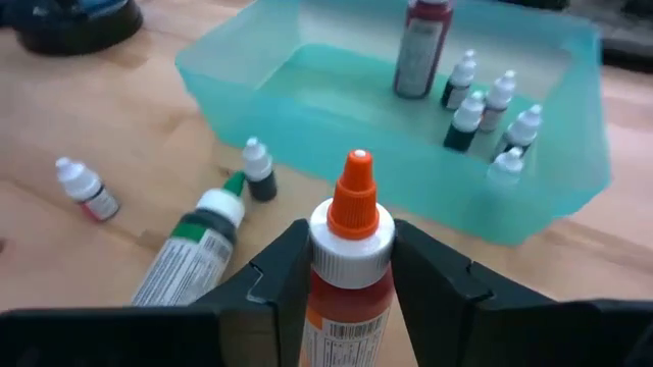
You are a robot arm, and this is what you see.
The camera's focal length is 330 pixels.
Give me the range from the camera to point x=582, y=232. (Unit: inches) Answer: About 8.3 inches
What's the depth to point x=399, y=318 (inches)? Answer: About 7.0 inches
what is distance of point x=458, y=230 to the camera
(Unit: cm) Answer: About 21.1 centimeters
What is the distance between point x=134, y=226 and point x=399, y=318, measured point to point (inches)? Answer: About 6.8 inches
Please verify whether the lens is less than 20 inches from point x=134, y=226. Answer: Yes
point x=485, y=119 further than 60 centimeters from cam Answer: No
